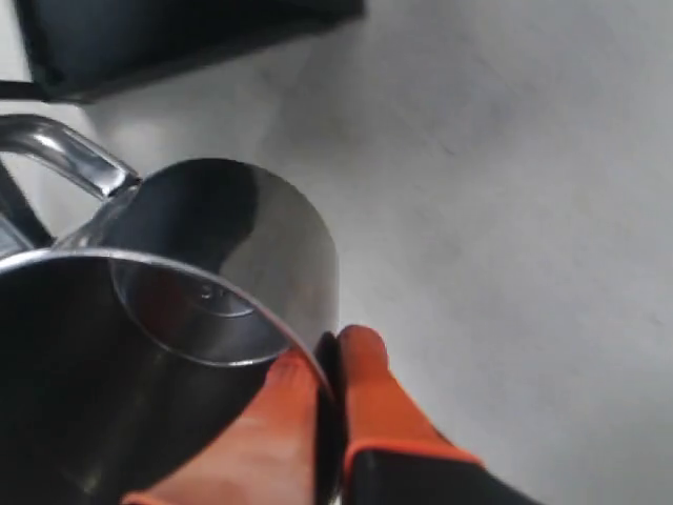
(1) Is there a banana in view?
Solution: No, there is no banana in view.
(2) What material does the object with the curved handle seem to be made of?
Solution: It seems to be made of shiny metal, such as stainless steel.
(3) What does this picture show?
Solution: An orange-tipped gripper is at the rim of a shiny metal cup, with a metal mug behind it and a black object at the top edge, all over a pale grey surface.
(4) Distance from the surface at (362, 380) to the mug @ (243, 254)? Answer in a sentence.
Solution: The direct distance between the mug @ (243, 254) and the surface at (362, 380) works out to 1.3 in.
